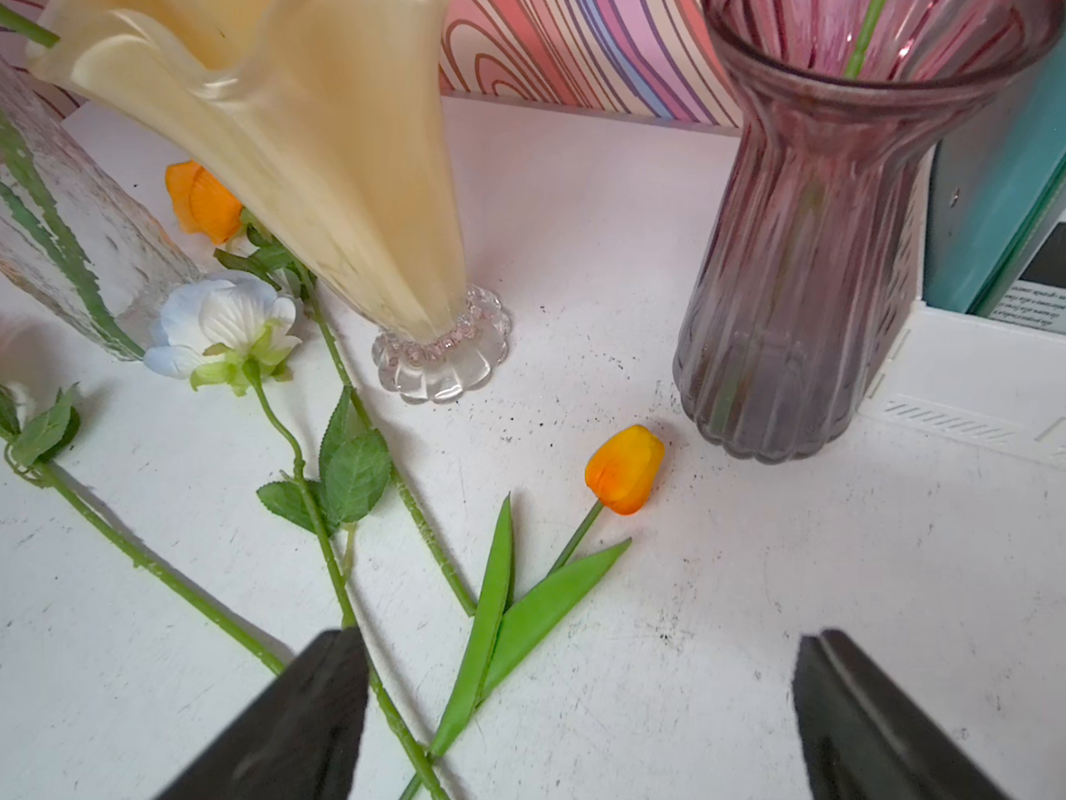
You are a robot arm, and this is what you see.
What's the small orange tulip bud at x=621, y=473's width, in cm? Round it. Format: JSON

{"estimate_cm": 4}

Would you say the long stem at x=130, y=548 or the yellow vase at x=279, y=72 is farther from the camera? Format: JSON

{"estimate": "long stem"}

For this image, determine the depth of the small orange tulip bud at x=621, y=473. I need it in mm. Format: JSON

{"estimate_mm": 291}

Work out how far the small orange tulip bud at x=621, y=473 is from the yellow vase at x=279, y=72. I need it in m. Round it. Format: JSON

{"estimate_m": 0.22}

